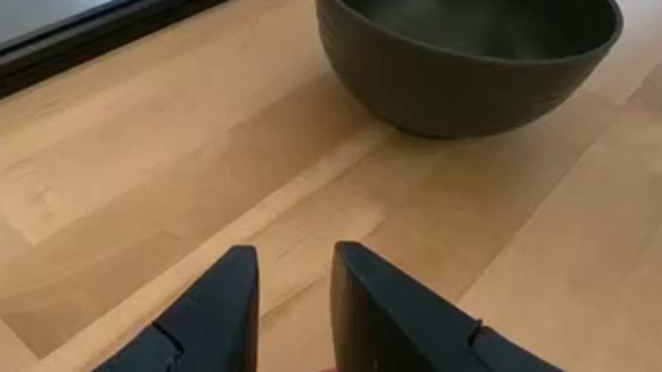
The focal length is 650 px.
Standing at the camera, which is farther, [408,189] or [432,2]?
[432,2]

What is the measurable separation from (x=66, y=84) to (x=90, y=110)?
27mm

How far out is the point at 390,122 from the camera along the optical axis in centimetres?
34.5

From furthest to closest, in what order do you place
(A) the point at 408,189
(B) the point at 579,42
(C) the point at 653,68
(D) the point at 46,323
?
(C) the point at 653,68 → (B) the point at 579,42 → (A) the point at 408,189 → (D) the point at 46,323

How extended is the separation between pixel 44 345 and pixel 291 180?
0.454 ft

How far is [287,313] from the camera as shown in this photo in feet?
0.85

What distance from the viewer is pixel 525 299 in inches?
11.43

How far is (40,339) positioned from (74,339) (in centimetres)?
1.2

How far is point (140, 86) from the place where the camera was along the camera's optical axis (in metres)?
0.35

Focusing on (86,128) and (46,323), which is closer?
(46,323)

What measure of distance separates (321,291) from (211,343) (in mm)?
203

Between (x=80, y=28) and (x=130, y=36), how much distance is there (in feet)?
0.10

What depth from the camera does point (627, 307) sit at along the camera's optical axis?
0.977 ft

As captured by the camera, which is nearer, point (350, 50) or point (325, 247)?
point (325, 247)

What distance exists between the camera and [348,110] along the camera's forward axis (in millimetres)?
366

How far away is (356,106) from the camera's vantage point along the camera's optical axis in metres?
0.37

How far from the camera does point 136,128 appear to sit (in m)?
0.32

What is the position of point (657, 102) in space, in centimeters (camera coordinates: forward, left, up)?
(42.7, -19.8, 5.2)

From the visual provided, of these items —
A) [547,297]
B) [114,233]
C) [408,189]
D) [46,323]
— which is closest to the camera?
[46,323]

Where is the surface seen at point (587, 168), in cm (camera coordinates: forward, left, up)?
(36.6, -13.4, 1.0)

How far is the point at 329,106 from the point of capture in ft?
1.20

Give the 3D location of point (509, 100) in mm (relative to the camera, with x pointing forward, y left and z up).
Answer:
(302, -79, 39)

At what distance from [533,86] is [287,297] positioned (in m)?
0.14
